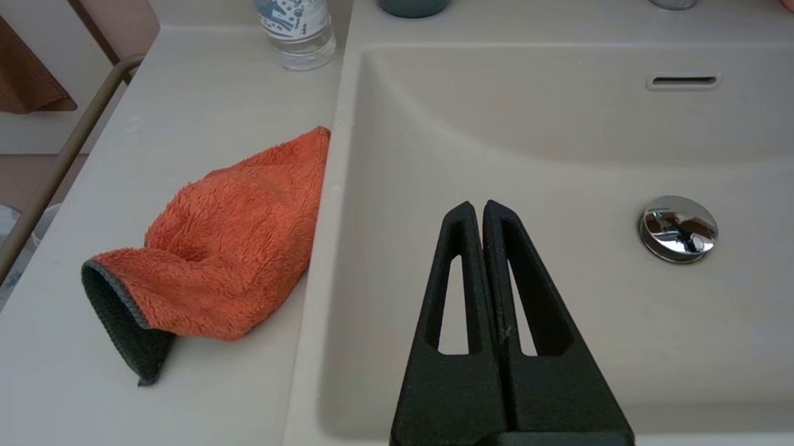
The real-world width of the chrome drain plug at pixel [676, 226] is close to 6.5 cm.
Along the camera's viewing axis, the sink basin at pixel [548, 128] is 48.2 cm out.
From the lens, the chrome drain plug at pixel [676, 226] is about 41.0 cm away.
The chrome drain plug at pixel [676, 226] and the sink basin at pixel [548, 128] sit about 16.3 cm from each other.
